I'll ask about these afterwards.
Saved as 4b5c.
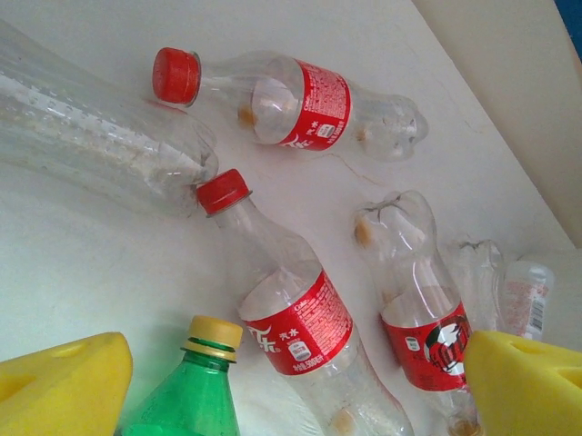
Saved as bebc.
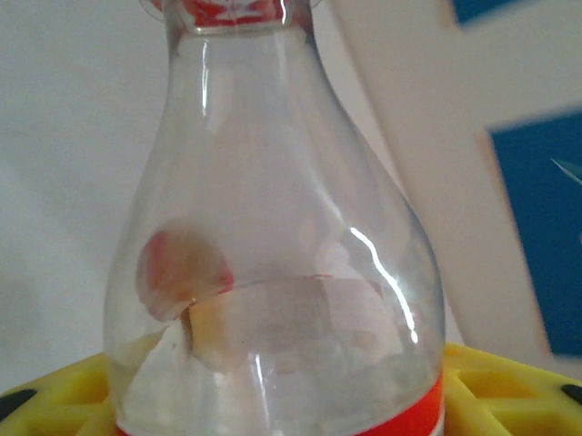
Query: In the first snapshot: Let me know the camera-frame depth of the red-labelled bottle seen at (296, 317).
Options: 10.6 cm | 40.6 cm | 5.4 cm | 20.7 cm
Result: 20.7 cm
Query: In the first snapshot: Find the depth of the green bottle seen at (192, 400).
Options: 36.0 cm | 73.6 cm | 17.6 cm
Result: 17.6 cm
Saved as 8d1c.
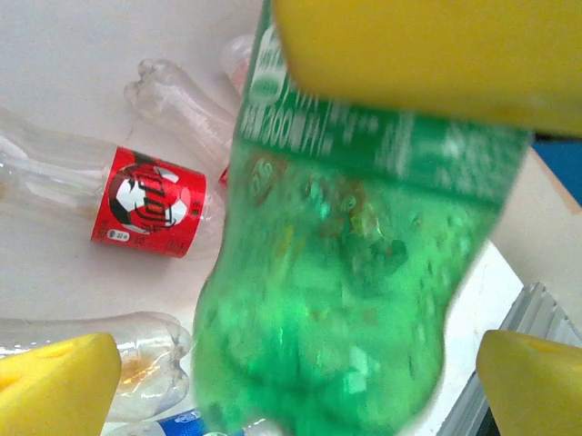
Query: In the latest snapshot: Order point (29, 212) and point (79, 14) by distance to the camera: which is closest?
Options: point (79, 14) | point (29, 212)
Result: point (29, 212)
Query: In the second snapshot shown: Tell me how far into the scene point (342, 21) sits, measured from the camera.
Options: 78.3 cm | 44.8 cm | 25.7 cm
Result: 44.8 cm
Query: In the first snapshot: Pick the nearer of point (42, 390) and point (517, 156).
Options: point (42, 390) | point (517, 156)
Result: point (42, 390)
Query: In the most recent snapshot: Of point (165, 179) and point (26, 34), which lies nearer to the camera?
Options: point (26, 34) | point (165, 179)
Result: point (165, 179)
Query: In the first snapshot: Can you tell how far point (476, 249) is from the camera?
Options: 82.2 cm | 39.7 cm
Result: 39.7 cm
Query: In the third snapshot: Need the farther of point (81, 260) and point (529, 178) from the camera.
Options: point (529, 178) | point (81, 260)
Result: point (529, 178)
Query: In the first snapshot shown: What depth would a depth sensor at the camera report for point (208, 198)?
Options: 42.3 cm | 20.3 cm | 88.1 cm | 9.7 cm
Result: 20.3 cm
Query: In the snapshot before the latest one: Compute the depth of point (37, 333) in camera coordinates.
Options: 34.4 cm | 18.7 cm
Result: 18.7 cm
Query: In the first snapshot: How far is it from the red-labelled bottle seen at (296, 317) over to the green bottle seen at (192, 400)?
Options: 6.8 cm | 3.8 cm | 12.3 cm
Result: 6.8 cm
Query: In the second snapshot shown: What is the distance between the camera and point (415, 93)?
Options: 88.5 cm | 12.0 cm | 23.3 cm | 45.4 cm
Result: 45.4 cm
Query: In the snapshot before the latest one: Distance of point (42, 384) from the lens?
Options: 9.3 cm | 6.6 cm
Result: 6.6 cm
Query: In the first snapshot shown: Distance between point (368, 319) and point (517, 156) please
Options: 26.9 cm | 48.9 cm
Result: 48.9 cm
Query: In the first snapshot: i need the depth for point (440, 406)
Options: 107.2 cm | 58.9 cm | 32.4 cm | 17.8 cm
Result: 32.4 cm
